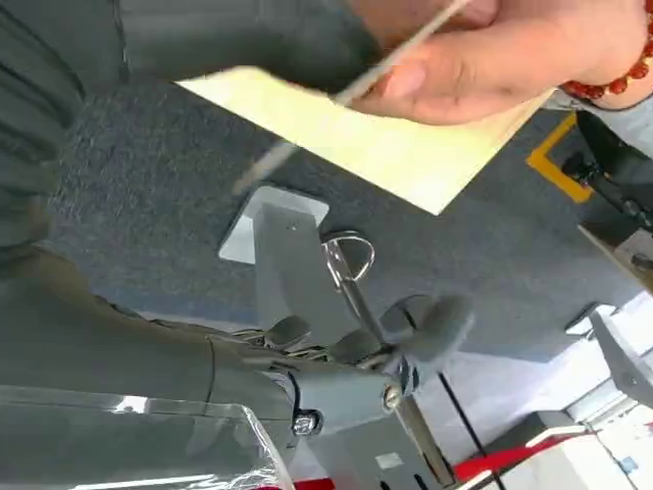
Prompt: I'm trying to figure out if the spot at [484, 306] or the spot at [211, 159] is closer to the camera. Which?
a) the spot at [211, 159]
b) the spot at [484, 306]
Response: a)

Prompt: I'm trying to figure out if the spot at [165, 261] or the spot at [420, 290] is closer to the camera. Which?
a) the spot at [420, 290]
b) the spot at [165, 261]
Response: b)

Prompt: I'm trying to figure out if the spot at [420, 287] or the spot at [146, 178] is closer to the camera. Which?
a) the spot at [146, 178]
b) the spot at [420, 287]
Response: a)

